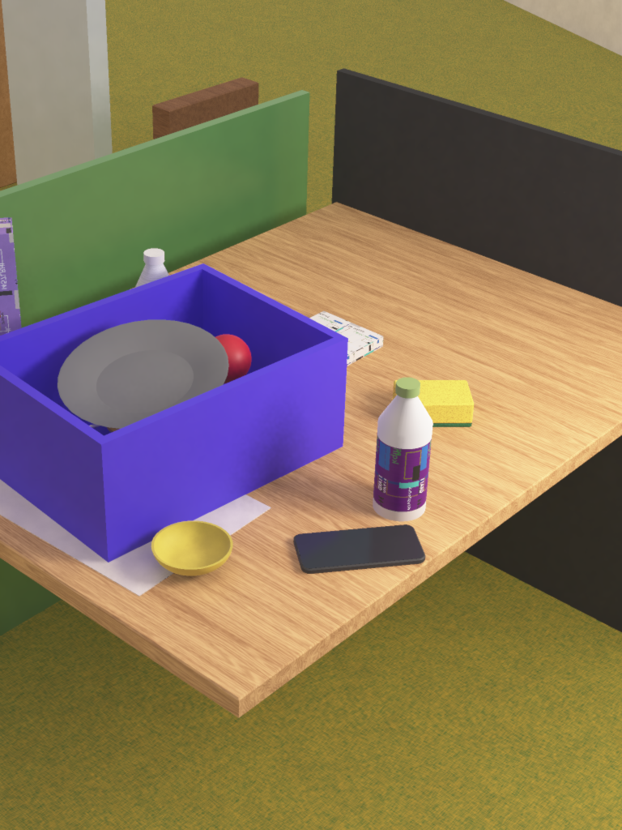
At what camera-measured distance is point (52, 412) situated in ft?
5.496

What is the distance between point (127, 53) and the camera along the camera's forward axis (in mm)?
5556

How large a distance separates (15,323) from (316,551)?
54.1cm

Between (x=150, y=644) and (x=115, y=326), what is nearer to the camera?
(x=150, y=644)

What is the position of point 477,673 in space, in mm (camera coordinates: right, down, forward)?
(298, 461, 2502)

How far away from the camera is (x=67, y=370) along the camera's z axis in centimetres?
183.7

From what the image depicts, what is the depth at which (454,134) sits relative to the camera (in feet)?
7.978

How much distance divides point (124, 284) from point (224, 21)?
3.802 m

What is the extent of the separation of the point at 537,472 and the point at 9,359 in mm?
722

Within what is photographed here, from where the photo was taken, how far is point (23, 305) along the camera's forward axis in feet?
7.538

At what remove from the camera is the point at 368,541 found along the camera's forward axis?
5.716 ft

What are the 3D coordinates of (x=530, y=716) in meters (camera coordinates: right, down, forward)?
(0.379, 0.519, 2.413)

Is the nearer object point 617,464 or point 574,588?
point 617,464

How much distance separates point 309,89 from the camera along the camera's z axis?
17.181ft

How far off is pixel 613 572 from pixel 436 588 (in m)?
0.344

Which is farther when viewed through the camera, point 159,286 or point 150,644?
point 159,286

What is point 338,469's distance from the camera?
1.892 m
